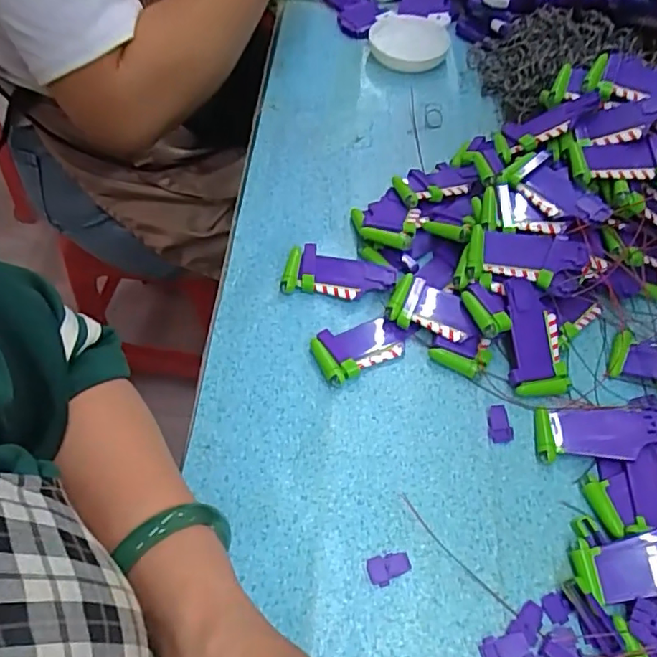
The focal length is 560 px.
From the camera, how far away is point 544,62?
0.53 metres

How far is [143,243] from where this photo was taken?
0.81 m

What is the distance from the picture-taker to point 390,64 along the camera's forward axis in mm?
641

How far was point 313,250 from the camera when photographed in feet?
1.57

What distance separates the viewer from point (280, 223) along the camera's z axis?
51.2 centimetres

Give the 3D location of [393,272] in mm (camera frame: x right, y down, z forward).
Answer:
(54, -45, 459)

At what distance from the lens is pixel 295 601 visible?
13.24 inches

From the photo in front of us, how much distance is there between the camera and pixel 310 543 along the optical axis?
354mm

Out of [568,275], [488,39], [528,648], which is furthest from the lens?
[488,39]

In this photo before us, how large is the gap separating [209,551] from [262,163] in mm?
384

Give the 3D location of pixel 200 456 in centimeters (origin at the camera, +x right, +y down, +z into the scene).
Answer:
(-8.7, 8.9, 38.8)

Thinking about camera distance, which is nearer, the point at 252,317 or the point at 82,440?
the point at 82,440

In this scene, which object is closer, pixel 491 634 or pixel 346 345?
pixel 491 634

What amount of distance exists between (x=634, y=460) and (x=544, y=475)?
0.197 ft

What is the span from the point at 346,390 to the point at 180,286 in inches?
36.56

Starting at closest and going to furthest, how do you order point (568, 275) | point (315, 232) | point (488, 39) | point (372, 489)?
point (372, 489) < point (568, 275) < point (315, 232) < point (488, 39)

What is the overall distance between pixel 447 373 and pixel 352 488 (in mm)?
115

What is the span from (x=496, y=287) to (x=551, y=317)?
4.7 cm

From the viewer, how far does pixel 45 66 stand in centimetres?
53.4

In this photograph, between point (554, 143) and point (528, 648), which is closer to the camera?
point (528, 648)

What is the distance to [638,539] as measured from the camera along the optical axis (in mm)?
331

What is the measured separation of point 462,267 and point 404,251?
55 mm

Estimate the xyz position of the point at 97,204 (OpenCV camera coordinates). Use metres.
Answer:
(-0.304, -0.162, 0.770)
